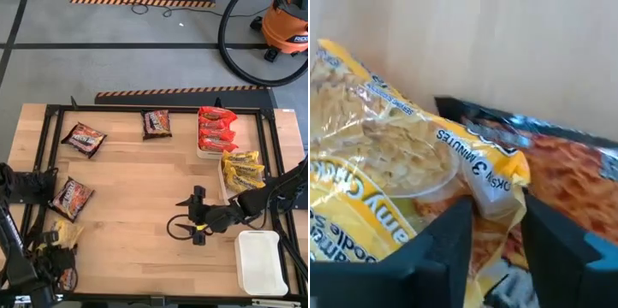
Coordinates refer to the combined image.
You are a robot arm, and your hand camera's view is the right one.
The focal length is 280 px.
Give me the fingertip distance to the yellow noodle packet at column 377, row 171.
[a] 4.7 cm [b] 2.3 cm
[a] 4.7 cm

